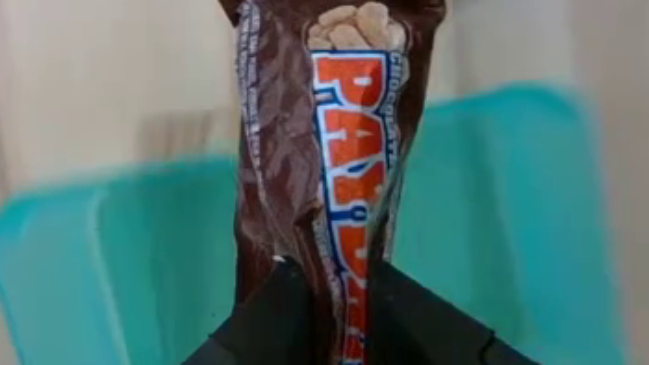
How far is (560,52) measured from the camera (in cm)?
24.3

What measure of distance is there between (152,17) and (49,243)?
10.2 cm

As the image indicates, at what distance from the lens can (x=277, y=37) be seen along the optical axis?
100 millimetres

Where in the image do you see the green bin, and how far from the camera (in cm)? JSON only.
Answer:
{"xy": [108, 269], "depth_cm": 24.1}

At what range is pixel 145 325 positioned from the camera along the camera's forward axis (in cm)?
24.4

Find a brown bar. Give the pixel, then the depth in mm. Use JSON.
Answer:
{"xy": [334, 160], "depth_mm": 96}

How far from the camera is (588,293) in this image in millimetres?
256

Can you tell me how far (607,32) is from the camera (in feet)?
0.796

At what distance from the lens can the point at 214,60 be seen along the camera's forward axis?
0.772 feet

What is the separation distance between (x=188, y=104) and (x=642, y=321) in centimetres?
20.8

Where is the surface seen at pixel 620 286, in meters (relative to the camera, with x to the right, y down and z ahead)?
(0.121, 0.043, 0.256)

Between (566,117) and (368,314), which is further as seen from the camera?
(566,117)

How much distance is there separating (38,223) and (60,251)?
1.5 centimetres

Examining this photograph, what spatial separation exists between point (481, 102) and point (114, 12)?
0.149 m

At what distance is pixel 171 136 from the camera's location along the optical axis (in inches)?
9.36

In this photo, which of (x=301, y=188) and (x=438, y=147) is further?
(x=438, y=147)

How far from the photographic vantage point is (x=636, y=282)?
25.7 cm

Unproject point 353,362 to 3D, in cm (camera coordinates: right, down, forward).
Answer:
(0.4, 2.9, 9.6)
